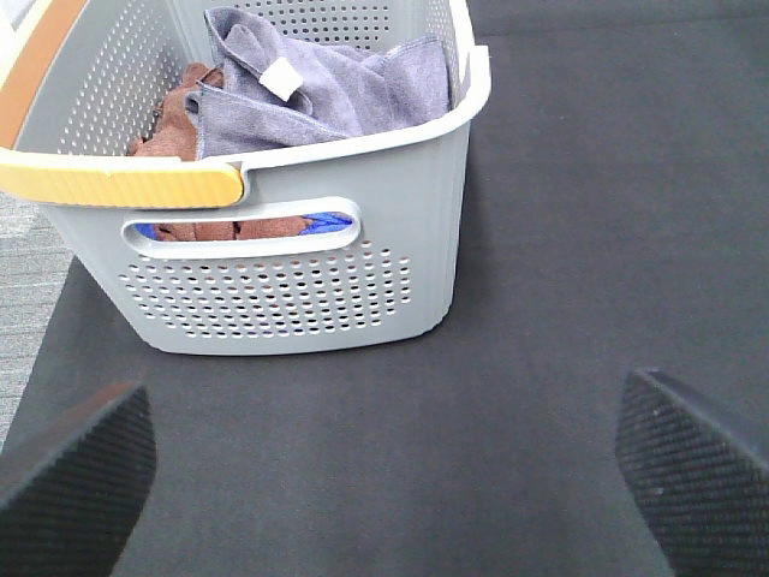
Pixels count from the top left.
Q1. how far ahead of the gripper tips is the basket near x=288, y=289 along its axis
No need to be exact.
A1. 8 inches

Q2. how much left or right till im lined up with the basket near x=288, y=289
No need to be exact.
A2. left 2 inches

Q3. Distance, please: fingertips to the towel near x=349, y=89. No need to be exact.
A3. 16 inches

